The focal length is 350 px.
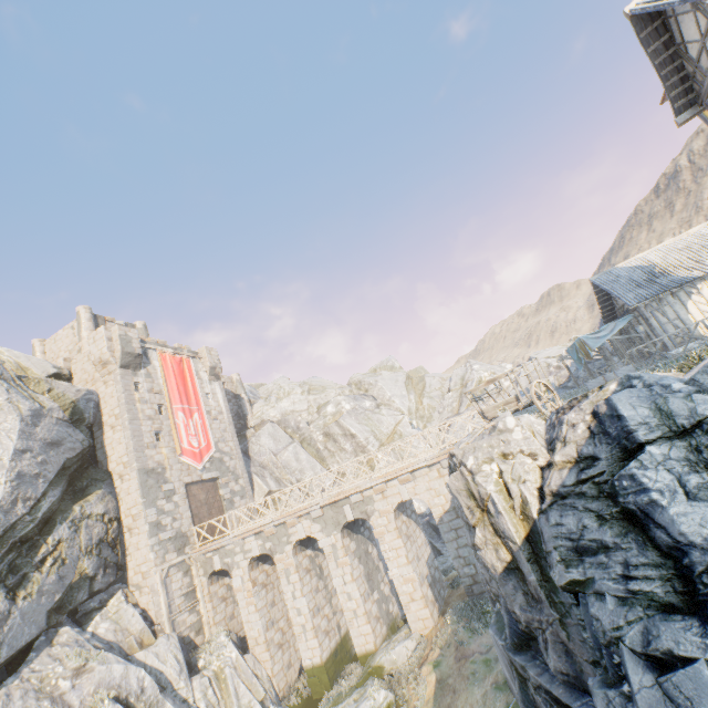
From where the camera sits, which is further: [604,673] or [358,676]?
[358,676]

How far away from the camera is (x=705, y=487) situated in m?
4.66

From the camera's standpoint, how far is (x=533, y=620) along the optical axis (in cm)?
682

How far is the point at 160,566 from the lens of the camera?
61.6ft

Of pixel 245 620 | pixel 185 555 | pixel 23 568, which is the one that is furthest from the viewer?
pixel 185 555

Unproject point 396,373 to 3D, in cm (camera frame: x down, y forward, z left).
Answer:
(236, 4312, -519)

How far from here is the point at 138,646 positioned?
16.2 meters

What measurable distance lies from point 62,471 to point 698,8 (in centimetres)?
2970

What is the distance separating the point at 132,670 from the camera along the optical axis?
46.9 ft

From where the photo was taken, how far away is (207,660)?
1762cm

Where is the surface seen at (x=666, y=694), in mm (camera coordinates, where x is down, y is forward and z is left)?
(3994, 4156, -3669)

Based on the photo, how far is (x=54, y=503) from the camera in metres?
16.6

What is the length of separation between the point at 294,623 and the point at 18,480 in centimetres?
1427

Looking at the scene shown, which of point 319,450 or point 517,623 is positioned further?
point 319,450

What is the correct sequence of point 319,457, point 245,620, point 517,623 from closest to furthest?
1. point 517,623
2. point 245,620
3. point 319,457

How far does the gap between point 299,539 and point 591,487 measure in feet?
54.7

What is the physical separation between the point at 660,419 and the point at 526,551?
3361mm

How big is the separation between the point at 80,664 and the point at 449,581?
57.0ft

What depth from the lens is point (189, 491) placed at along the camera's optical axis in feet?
75.2

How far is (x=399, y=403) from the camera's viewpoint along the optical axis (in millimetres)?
38344

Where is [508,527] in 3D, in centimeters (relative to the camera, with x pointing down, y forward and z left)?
(342, 699, -305)

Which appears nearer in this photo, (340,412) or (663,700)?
(663,700)

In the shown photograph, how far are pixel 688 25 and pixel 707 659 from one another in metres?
14.8
